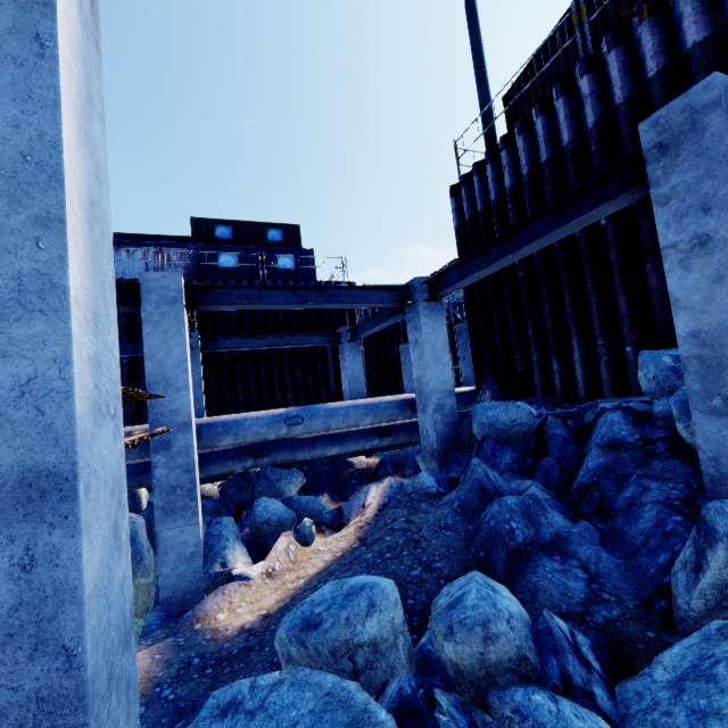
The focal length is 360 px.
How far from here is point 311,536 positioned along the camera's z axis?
6.13 m

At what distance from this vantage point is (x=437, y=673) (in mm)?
2441

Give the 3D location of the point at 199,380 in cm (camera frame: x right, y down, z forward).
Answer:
(-472, 47, 1046)

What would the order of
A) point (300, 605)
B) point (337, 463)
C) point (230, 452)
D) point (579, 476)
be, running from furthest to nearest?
point (337, 463), point (230, 452), point (579, 476), point (300, 605)

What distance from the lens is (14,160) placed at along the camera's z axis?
1192 mm

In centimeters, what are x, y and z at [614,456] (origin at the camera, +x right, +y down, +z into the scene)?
(304, 112, 441)

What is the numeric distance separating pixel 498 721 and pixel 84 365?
2583 millimetres

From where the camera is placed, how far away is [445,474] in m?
7.00

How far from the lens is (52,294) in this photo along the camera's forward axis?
3.90 feet

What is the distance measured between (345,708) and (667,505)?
10.8 ft

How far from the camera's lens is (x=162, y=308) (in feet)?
19.1

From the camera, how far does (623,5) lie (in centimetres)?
701

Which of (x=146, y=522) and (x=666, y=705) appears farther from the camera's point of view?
(x=146, y=522)

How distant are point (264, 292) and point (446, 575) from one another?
5.31 metres

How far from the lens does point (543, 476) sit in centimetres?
543

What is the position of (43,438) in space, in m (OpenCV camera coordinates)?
(-1.00, 0.23, 1.14)

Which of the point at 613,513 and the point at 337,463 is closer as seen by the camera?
the point at 613,513

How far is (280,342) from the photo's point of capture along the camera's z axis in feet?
38.4

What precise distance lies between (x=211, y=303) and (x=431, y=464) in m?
5.29

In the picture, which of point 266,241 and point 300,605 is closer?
point 300,605

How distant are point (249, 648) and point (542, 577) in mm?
2860

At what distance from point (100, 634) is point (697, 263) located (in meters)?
4.66

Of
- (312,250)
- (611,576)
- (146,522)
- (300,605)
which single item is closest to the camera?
(300,605)
